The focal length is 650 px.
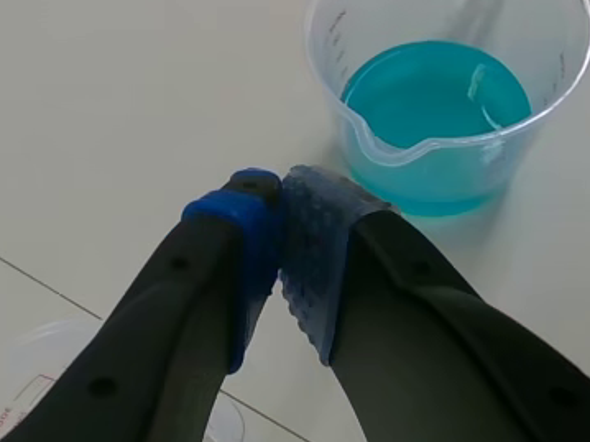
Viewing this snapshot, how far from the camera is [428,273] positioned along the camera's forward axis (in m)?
0.085

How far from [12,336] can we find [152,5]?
0.193 meters

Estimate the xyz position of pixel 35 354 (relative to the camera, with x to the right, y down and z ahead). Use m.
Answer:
(-0.116, 0.060, 0.281)

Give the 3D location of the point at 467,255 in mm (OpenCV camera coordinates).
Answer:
(70, 14, 276)

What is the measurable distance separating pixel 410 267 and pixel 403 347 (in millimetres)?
10

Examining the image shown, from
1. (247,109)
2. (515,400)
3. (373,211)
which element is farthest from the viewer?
(247,109)

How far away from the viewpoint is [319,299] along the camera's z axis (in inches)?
4.19

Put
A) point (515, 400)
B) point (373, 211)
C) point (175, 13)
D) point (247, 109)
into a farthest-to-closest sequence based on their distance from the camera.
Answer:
point (175, 13)
point (247, 109)
point (373, 211)
point (515, 400)

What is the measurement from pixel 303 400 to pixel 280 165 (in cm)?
10.6

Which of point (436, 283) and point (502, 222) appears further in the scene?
point (502, 222)

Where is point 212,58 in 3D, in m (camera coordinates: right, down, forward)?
(-0.043, -0.086, 0.333)

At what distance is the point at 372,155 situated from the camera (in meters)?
0.222

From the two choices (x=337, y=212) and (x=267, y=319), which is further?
(x=267, y=319)

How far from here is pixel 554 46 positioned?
0.784ft

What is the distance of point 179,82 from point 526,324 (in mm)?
197

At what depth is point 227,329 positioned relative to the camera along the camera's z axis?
0.318 feet

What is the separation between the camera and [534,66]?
257mm

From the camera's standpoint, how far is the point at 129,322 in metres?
0.073

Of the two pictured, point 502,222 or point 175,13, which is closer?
point 502,222

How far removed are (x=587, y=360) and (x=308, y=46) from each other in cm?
15.5

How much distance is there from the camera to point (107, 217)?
303 millimetres

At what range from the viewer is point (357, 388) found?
99mm
